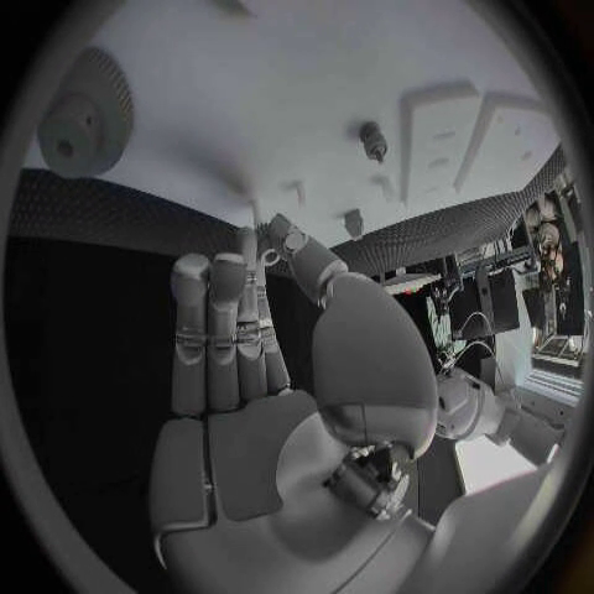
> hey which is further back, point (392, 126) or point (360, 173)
Of point (392, 126) and point (360, 173), the one farther from the camera is point (360, 173).
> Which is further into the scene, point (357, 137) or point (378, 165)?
In terms of distance to the camera, between point (357, 137) and point (378, 165) the larger belongs to point (378, 165).
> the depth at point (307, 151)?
The estimated depth of point (307, 151) from the camera is 0.093 meters.
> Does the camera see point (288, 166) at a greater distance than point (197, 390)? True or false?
true
